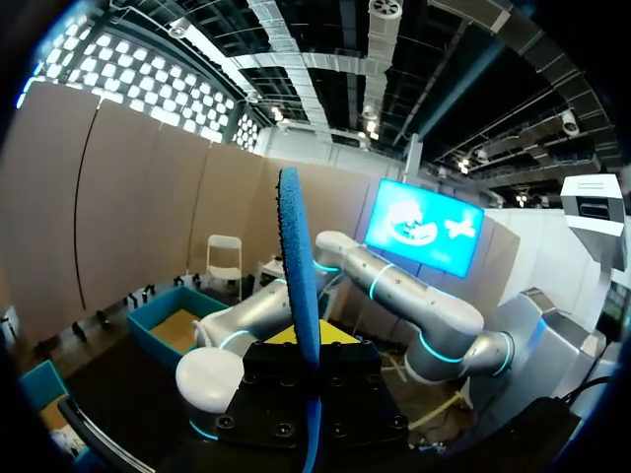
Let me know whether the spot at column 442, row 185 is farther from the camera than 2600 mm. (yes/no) Yes
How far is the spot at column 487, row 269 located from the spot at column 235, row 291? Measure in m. In the real scene, the spot at column 487, row 269 and the spot at column 235, row 291 are separated by 3.253 m, point to point.
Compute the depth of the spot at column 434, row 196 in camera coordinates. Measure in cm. In this image, the depth of the spot at column 434, row 196 is roughly 159.7 cm.
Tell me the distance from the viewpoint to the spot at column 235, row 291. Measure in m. Measured from the camera, the spot at column 235, row 291 is 2.627 m away.
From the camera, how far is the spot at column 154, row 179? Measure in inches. In camera coordinates, the spot at column 154, row 179 has a depth of 60.3 in.
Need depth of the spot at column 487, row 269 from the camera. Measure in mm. The camera is separated from the spot at column 487, row 269 by 1835 mm.
